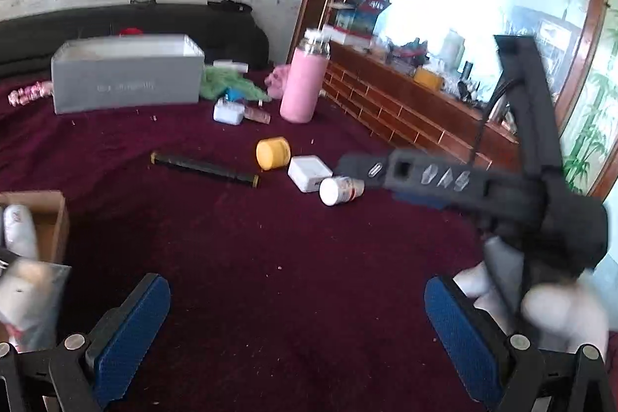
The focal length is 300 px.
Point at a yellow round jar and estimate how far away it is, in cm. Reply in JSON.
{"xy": [273, 153], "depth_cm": 39.6}
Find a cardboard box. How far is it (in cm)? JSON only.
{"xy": [47, 203], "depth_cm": 22.0}
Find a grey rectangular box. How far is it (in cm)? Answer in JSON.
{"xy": [128, 82], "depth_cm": 43.6}
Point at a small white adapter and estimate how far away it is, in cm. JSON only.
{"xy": [228, 111], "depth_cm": 49.2}
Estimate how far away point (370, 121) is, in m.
1.193
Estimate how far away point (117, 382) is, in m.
0.061
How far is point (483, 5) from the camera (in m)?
0.863
